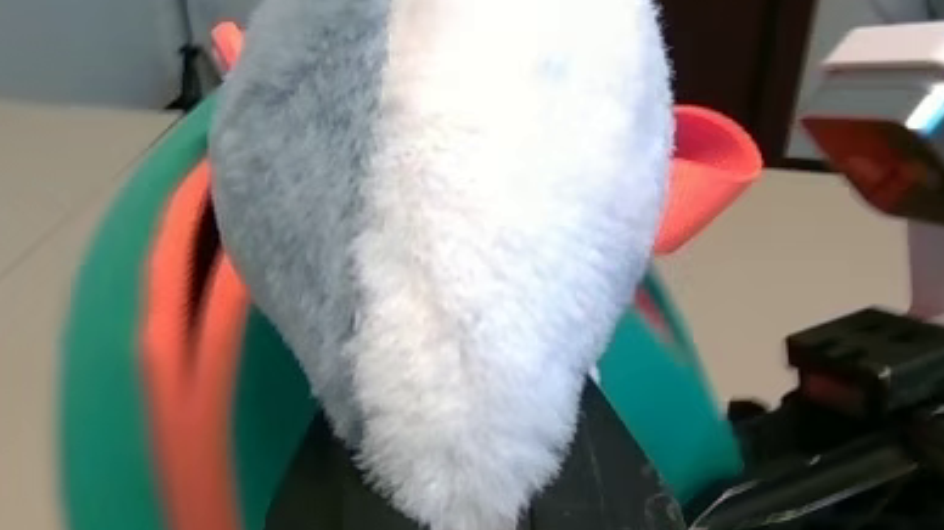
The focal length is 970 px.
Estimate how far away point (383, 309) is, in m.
0.086
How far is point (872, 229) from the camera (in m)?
0.673
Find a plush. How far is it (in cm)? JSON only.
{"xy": [444, 127], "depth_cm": 8.4}
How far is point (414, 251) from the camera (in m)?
0.085
